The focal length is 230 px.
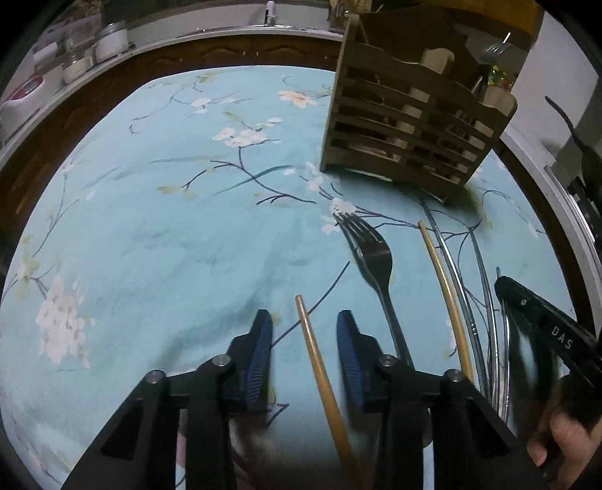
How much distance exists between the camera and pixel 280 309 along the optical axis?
0.128m

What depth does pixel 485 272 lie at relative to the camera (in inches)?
6.49

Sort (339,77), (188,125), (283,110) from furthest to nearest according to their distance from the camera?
(283,110) → (188,125) → (339,77)

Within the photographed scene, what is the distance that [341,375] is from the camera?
11.4 centimetres

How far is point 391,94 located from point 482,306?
0.178 meters

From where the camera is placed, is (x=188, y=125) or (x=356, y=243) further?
(x=188, y=125)

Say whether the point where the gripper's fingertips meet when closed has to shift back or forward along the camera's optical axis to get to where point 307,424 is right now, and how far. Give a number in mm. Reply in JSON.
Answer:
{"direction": "back", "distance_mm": 32}

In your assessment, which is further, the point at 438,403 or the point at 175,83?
the point at 175,83

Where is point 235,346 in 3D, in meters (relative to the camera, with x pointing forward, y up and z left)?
(0.090, -0.037, 0.029)

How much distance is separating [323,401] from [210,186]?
0.168 m

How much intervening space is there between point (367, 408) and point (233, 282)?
100 mm

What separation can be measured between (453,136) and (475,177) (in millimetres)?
157

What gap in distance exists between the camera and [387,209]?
18.1cm

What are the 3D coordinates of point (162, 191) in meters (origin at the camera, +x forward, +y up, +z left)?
(0.160, 0.055, 0.117)

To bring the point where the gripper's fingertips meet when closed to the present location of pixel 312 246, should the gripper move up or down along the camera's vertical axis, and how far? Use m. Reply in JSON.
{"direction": "up", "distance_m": 0.042}

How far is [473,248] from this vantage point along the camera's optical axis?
6.93 inches

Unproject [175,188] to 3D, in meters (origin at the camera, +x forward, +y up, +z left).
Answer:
(0.162, 0.057, 0.105)

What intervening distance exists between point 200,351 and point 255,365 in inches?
1.82

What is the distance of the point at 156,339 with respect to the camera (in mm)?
107

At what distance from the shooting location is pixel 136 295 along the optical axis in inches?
4.59

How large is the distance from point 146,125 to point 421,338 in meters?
0.369

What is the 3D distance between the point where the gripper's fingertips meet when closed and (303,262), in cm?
3.5

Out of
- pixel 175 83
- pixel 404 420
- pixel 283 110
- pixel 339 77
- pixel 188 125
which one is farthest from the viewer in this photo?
pixel 175 83

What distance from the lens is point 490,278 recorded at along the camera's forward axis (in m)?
0.162

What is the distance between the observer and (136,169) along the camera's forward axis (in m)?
0.171

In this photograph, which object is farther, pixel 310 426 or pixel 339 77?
pixel 339 77

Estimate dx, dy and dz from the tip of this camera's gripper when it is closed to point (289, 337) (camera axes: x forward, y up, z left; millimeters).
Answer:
(-9, -8, 8)
